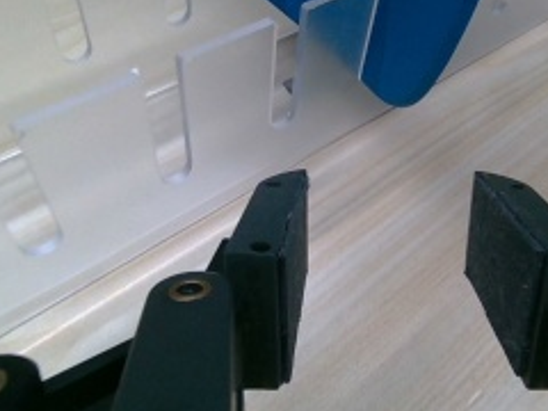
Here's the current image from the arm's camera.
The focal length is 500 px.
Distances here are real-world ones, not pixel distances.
The segment joining the spot at pixel column 478, row 46 and the spot at pixel column 165, row 215 has a length of 16 cm.
The camera sees the spot at pixel column 478, row 46 at a depth of 22 cm.
Compared with the spot at pixel column 441, row 35, the spot at pixel column 359, row 179 is farther from the lens by 5 cm.
In camera coordinates, the spot at pixel column 165, row 215 has a depth of 17 cm.
Along the camera's viewing axis, the spot at pixel column 281, row 266 is 8 cm out.
Going straight from the spot at pixel column 281, row 266 to the spot at pixel column 441, row 35 covers 10 cm.
The spot at pixel column 245, row 1 and the spot at pixel column 359, row 179 are 9 cm apart.
As far as I can tell, the spot at pixel column 377, row 44 is 16 cm from the camera.
